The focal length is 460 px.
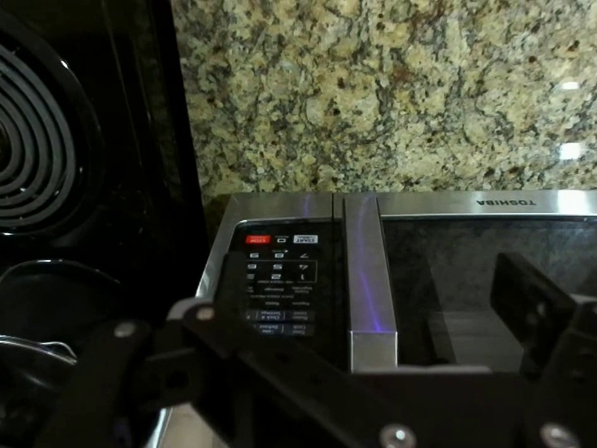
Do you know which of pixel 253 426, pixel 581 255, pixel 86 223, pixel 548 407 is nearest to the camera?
pixel 548 407

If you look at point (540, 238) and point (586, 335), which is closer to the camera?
point (586, 335)

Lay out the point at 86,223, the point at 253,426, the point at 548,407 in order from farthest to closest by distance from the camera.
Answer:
the point at 86,223 → the point at 253,426 → the point at 548,407

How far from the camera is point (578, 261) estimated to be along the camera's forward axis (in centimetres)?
37.1

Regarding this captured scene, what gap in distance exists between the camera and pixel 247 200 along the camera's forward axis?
43.4 cm

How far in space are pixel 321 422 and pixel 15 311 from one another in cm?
43.8

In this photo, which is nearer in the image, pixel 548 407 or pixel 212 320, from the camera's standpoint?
pixel 548 407

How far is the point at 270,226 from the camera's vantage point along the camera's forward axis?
397mm

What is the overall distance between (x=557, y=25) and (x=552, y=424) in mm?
394

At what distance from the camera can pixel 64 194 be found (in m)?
0.410

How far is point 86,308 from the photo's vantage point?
0.441m

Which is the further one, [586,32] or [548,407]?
[586,32]

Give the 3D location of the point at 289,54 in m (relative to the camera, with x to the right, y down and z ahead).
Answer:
(-0.008, -0.147, 0.396)

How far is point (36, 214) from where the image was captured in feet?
1.394

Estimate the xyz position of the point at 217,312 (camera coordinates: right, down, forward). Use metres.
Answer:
(-0.020, 0.022, 0.114)

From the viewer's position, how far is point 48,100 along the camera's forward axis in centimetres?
36.1

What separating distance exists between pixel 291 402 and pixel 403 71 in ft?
1.213

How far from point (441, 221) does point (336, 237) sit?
3.76 inches

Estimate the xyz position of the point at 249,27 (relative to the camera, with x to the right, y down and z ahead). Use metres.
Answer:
(-0.042, -0.167, 0.385)

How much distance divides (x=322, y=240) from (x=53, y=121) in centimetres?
24.1

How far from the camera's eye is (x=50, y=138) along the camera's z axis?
1.251ft

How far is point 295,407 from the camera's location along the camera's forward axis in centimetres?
8.0

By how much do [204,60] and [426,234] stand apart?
9.68 inches
